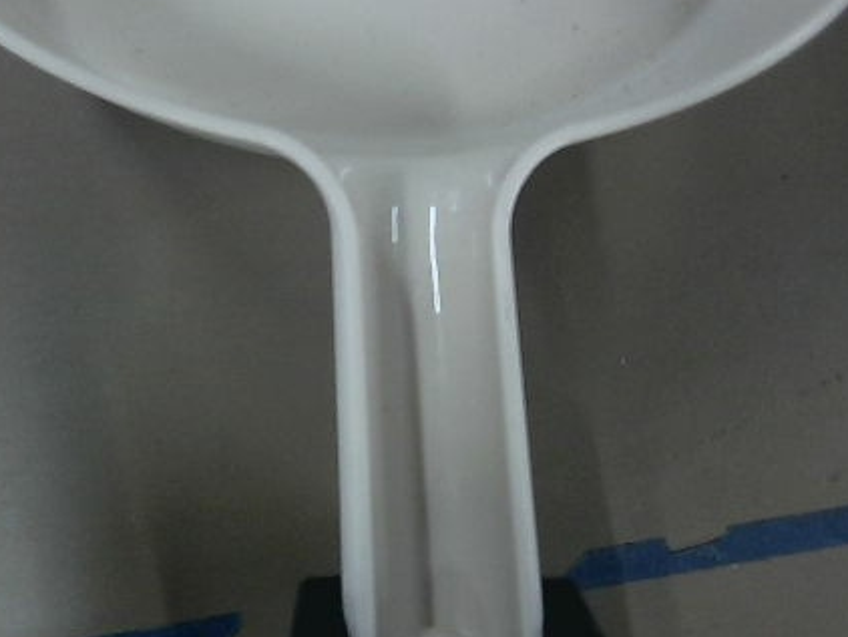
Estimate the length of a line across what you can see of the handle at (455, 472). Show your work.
True size ≈ 3.2 cm
Edges: (340, 479), (527, 468)
Size in pixels = √((527 − 340)² + (479 − 468)²) = 187 px
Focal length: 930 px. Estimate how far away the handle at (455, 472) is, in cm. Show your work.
Distance = focal length × true size ÷ size in pixels = 930 × 3.2 ÷ 187 = 15.9 cm
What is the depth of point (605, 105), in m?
0.220
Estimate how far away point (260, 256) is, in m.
0.235
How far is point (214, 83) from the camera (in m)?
0.229
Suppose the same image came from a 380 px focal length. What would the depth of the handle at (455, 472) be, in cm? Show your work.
Distance = focal length × true size ÷ size in pixels = 380 × 3.2 ÷ 187 = 6.5 cm
